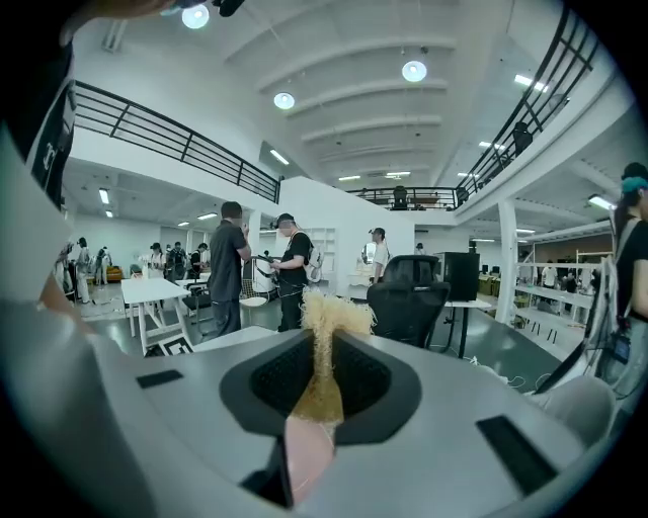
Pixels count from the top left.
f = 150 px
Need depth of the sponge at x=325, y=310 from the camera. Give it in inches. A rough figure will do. Approximately 4 inches.
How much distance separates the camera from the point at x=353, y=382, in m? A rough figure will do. Approximately 0.08 meters.
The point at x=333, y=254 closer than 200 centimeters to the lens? No.
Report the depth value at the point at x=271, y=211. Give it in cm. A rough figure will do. Approximately 422 centimeters.
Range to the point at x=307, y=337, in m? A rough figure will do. Approximately 0.10 meters.
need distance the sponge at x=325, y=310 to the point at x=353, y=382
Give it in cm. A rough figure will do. Approximately 5 centimeters.
